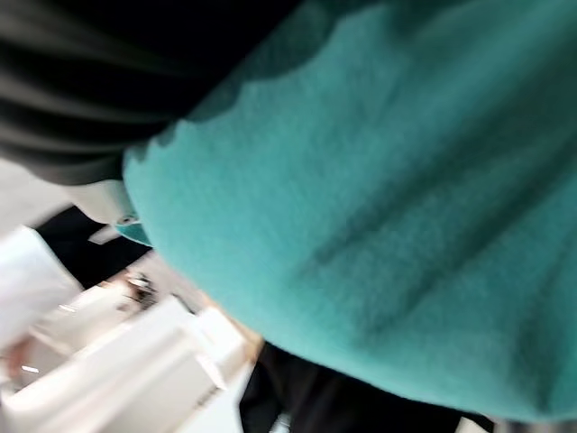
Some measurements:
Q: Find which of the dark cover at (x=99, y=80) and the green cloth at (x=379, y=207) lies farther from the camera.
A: the green cloth
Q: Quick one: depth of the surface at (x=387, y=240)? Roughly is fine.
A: 82 millimetres
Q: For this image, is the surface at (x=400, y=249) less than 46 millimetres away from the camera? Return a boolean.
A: false
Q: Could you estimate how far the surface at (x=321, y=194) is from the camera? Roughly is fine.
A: 103 millimetres
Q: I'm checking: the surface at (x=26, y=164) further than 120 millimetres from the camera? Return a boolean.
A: false
